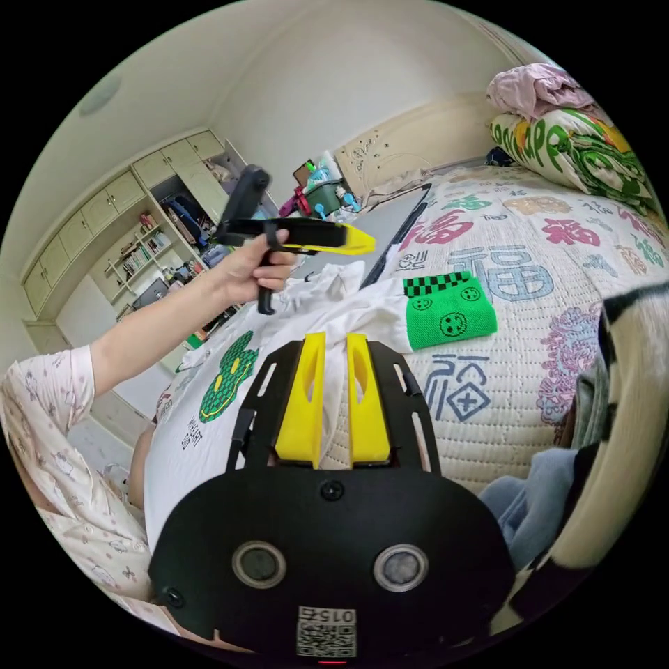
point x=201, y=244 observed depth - 380 centimeters.
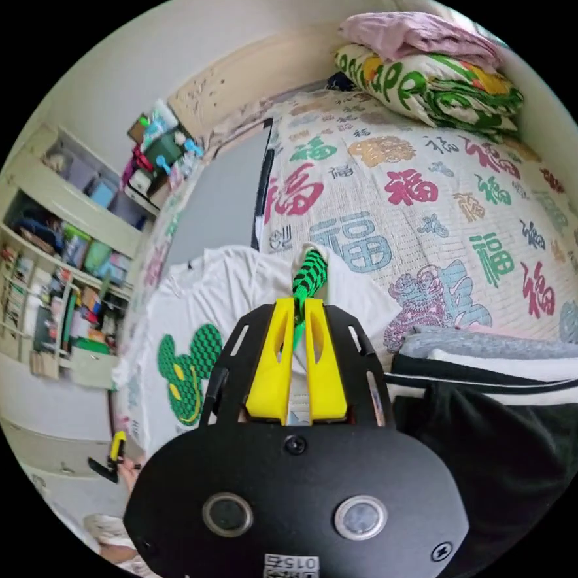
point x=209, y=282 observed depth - 88 centimeters.
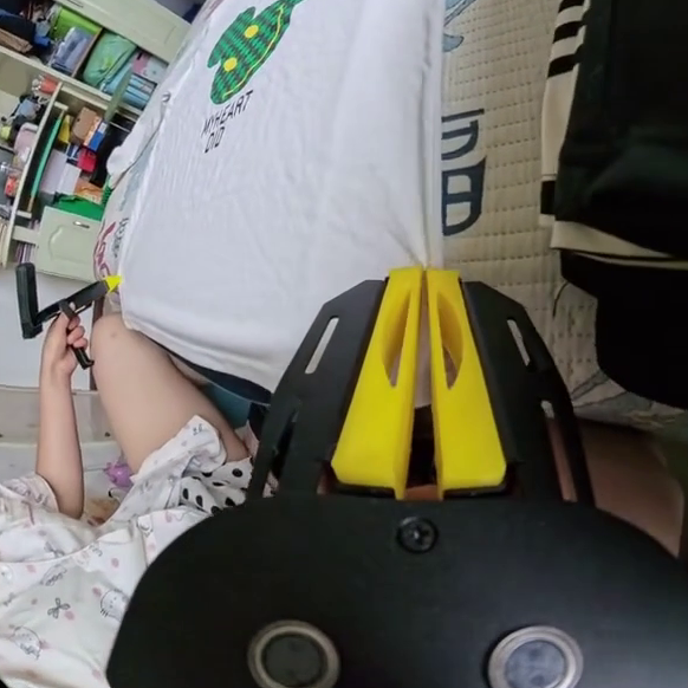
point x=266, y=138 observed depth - 50 centimeters.
